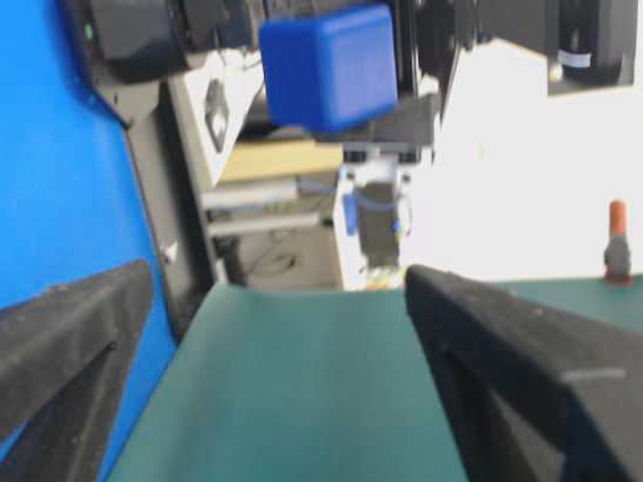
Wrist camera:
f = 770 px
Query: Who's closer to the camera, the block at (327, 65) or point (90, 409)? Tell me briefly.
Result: Pretty sure it's point (90, 409).
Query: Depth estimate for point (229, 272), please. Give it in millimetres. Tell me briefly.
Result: Depth: 3236 millimeters.
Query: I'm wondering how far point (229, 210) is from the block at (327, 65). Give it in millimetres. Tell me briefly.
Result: 2640 millimeters
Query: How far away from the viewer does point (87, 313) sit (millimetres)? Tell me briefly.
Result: That's 117 millimeters.
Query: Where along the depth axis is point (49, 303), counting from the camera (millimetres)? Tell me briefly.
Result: 120 millimeters.
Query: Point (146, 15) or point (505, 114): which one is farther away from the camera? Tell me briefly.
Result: point (505, 114)
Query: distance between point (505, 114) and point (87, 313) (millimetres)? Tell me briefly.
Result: roughly 3335 millimeters
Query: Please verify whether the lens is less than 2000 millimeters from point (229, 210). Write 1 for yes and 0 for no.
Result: 0
